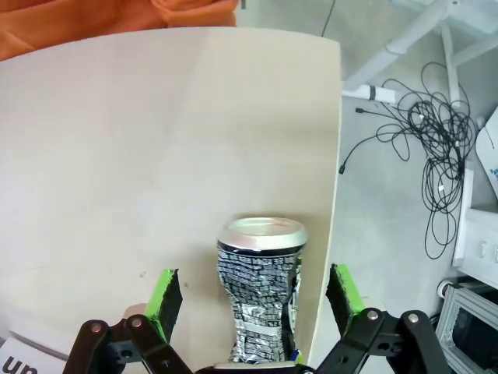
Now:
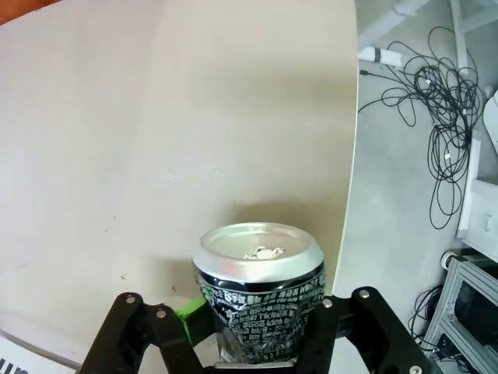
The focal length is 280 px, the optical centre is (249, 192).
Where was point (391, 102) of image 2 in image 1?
[386, 138]
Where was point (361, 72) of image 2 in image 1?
[357, 110]
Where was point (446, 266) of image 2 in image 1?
[442, 295]
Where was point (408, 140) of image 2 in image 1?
[403, 174]
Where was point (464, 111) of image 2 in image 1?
[457, 143]
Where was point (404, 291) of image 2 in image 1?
hidden
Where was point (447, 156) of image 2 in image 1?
[440, 187]
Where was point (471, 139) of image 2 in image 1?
[464, 170]
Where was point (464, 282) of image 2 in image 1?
[461, 308]
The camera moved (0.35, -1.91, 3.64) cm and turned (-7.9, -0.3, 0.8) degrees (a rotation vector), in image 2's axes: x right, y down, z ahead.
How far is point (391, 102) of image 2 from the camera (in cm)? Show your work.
Match in image 1: (386, 138)
Lens distortion: too large to triangulate
Depth ≈ 94.9 cm
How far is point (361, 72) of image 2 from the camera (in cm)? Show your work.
Match in image 1: (357, 110)
Lens distortion: too large to triangulate
Depth ≈ 93.5 cm
